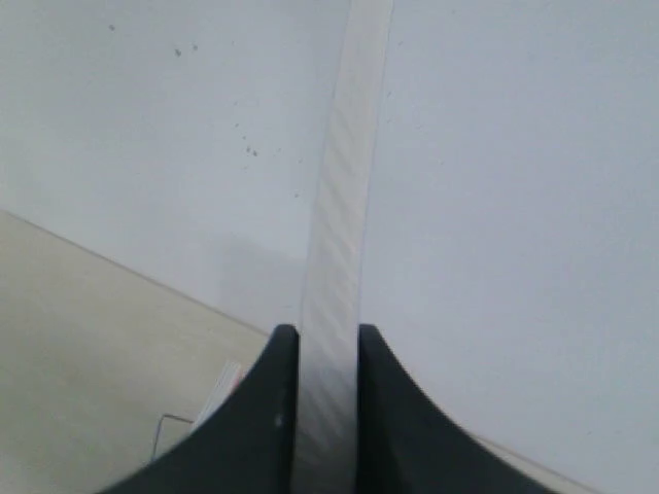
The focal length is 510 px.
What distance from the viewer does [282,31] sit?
0.495 m

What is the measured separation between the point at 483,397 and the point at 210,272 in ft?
1.404

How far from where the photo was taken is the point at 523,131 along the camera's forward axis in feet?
1.438

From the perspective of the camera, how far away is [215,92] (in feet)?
1.881

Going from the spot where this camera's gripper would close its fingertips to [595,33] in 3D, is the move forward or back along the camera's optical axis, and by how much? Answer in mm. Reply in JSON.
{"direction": "forward", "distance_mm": 252}

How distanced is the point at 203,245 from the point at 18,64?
13.65 inches

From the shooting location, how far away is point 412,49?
43.8cm

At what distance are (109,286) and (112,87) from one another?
36.0 cm

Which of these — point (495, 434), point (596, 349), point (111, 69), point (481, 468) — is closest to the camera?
point (481, 468)

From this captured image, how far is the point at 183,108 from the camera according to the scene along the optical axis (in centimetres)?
61.0

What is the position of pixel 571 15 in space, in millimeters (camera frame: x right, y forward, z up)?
(178, 373, 153)

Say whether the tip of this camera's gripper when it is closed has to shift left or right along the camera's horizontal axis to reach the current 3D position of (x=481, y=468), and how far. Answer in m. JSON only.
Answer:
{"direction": "right", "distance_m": 0.020}

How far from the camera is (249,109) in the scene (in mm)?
567

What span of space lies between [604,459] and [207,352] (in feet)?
1.821

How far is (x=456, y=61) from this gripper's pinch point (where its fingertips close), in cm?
36.6

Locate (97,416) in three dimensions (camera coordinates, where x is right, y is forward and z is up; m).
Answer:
(-0.304, 0.675, -0.251)

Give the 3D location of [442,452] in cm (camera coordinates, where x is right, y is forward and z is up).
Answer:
(1.6, 7.0, -3.1)

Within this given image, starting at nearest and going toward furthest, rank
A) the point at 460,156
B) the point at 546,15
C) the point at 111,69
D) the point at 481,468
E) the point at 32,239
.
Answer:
1. the point at 481,468
2. the point at 546,15
3. the point at 460,156
4. the point at 111,69
5. the point at 32,239

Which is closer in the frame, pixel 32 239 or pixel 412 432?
pixel 412 432

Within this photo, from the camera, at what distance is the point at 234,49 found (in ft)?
1.743

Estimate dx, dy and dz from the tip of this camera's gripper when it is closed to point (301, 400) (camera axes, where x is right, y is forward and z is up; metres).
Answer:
(-0.004, -0.030, 0.001)

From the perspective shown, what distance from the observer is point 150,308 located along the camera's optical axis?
2.715ft

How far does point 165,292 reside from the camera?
2.812 feet

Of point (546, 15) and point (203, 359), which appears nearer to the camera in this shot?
point (546, 15)

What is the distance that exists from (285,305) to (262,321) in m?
0.074

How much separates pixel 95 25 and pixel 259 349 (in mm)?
496

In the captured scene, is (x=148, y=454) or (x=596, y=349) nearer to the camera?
(x=596, y=349)
